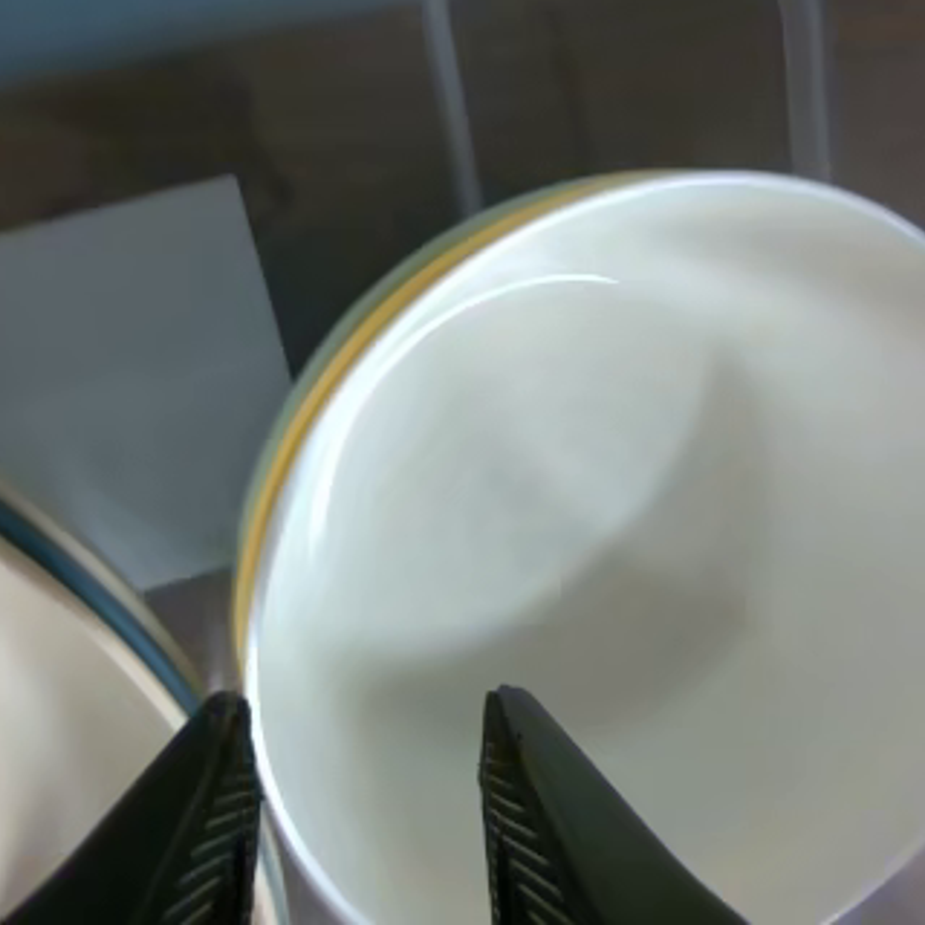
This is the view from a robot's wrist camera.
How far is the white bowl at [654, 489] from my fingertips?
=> 8.4 centimetres
